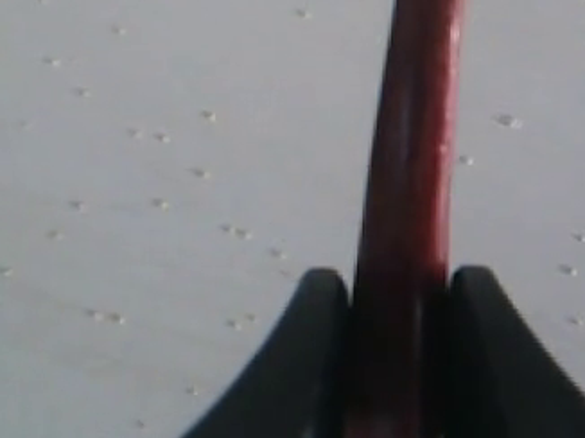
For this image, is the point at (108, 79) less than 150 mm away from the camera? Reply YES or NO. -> NO.
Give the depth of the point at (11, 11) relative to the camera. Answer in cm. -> Roughly 24.1 cm.
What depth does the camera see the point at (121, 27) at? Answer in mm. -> Roughly 236 mm.
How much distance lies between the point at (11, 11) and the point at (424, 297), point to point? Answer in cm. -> Roughly 17.1 cm.
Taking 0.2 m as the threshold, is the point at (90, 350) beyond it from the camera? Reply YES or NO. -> YES.
